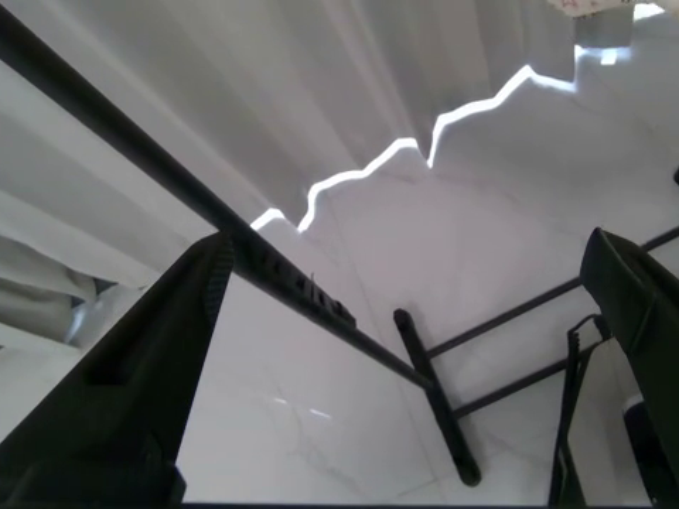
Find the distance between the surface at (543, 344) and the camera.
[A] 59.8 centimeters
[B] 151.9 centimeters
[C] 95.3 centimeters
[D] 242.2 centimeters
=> [C] 95.3 centimeters
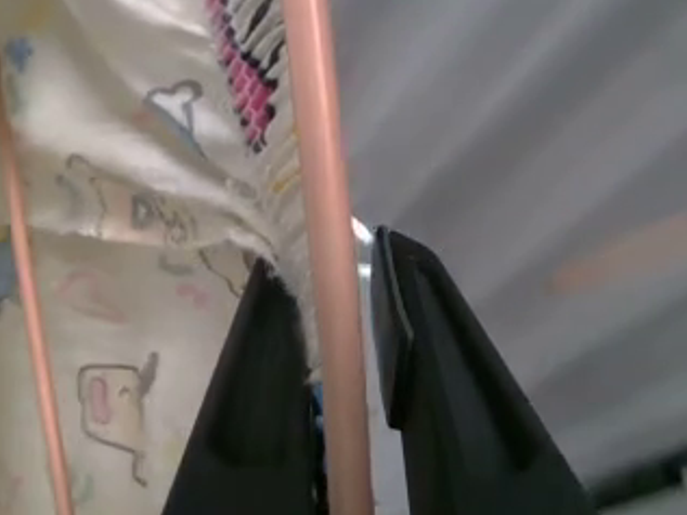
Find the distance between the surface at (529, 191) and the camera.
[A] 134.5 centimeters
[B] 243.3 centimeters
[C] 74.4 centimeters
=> [A] 134.5 centimeters
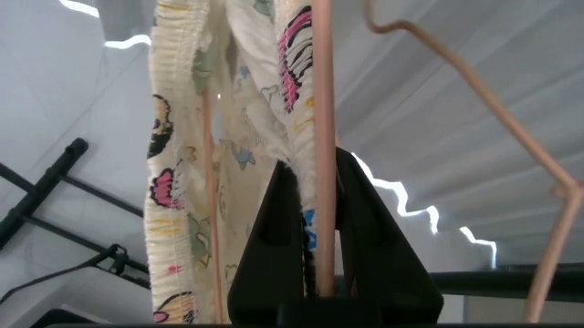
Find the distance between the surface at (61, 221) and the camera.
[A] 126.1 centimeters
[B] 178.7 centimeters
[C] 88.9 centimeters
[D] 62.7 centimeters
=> [C] 88.9 centimeters
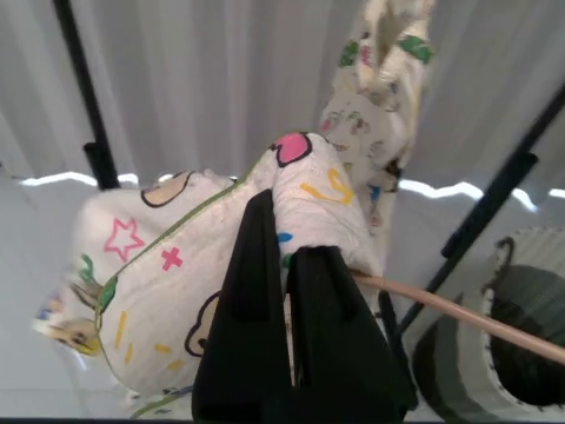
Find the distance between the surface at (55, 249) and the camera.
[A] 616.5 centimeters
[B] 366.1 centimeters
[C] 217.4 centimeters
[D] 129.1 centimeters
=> [D] 129.1 centimeters
